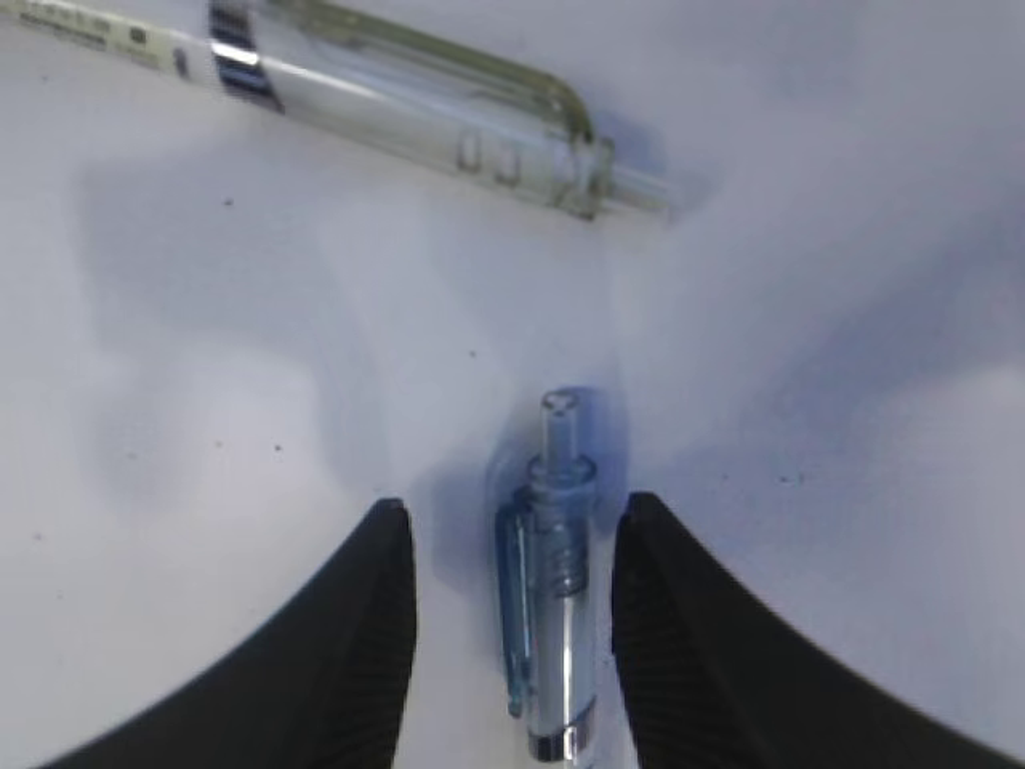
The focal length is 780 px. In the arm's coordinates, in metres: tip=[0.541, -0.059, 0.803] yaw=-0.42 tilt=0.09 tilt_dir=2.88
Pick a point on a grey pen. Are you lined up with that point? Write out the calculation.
Grey pen: pixel (542, 527)
Spot straight below the gripper: (507, 519)
Error right in the picture ~ 0.005 m
Error up in the picture ~ 0.000 m
Picture right, in the arm's axes = (cos(yaw), sin(yaw)) = (cos(-0.42), sin(-0.42)) = (0.913, -0.408)
Picture up, in the arm's axes = (-sin(yaw), cos(yaw)) = (0.408, 0.913)
Move = error right * picture right + error up * picture up = 0.005 * (0.913, -0.408) + 0.000 * (0.408, 0.913) = (0.005, -0.002) m
Goal = tip + move = (0.541, -0.059) + (0.005, -0.002) = (0.546, -0.061) m
Distance to move = sqrt(0.005**2 + (-0.002)**2) = 0.005 m
Lined up (within 0.02 m)? 0.005 < 0.02, so yes
